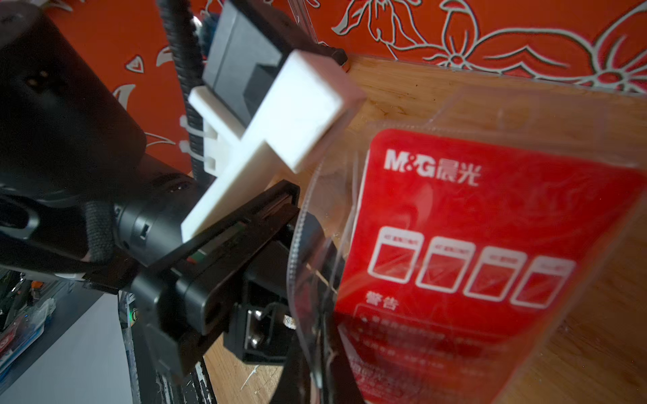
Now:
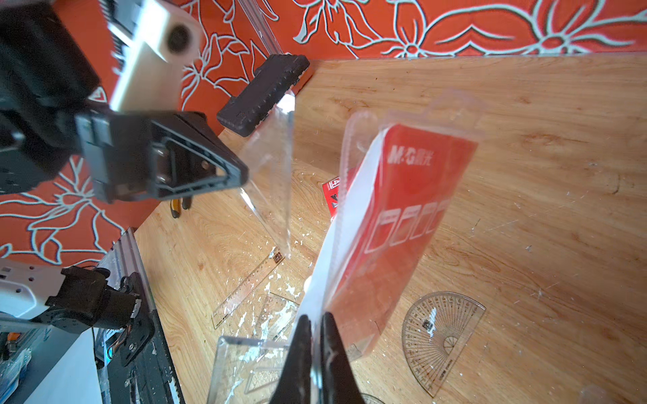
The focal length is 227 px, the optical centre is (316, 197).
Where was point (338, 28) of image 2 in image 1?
[382, 26]
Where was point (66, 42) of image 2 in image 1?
moved
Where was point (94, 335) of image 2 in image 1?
[119, 297]
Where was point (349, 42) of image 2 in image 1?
[390, 42]
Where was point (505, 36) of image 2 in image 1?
[560, 63]
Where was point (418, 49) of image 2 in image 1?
[463, 61]
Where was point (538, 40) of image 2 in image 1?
[594, 73]
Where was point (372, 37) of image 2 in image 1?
[416, 41]
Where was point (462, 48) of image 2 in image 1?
[511, 68]
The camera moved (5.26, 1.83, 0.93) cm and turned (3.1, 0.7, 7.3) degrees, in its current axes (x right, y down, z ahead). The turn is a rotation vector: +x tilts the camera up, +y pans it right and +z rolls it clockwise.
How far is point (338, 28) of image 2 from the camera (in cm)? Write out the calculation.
Match in image 1: (382, 26)
Lens distortion: small, but non-square pixels can throw off triangulation
Depth ≈ 58.7 cm
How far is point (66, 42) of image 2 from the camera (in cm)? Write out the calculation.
Match in image 1: it moved, so can't triangulate
Depth ≈ 18.4 cm
